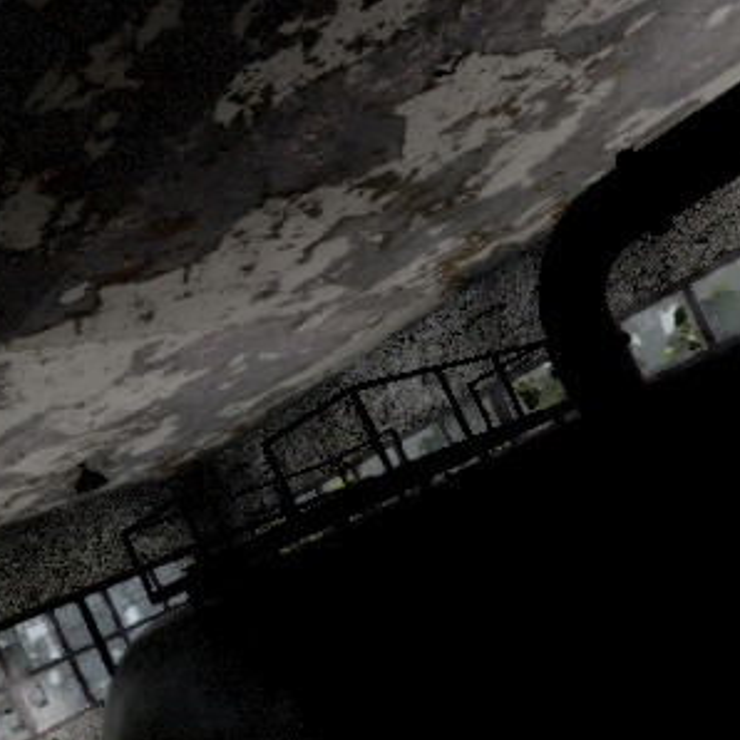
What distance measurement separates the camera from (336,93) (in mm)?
6772

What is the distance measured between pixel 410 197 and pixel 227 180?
2.94 m

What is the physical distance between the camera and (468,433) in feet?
23.7

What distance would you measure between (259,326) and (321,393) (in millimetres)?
6297

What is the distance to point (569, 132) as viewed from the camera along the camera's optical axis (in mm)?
10012

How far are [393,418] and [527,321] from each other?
370 cm

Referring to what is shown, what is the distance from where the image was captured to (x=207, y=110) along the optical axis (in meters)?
6.19

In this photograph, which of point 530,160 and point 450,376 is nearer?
point 530,160

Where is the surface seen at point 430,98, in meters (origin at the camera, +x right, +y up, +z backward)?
(0.56, 2.39, -7.58)

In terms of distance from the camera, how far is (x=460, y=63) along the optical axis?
723cm

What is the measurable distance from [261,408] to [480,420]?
37.0m

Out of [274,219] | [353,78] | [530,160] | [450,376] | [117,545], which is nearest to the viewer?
[353,78]

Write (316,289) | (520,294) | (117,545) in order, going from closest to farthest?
1. (316,289)
2. (520,294)
3. (117,545)

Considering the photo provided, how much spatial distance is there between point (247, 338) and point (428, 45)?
610 cm

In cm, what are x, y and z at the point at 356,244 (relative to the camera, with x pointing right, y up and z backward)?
(-15, 151, -1030)

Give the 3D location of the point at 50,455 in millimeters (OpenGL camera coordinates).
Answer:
(-5211, -1461, -13183)

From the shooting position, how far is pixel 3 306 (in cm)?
760

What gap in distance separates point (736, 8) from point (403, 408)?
953cm

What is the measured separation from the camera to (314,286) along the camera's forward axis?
11122 millimetres

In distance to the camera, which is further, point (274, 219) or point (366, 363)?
point (366, 363)

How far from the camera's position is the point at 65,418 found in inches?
458

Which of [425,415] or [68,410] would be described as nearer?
[68,410]

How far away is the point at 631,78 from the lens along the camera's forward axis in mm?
9283
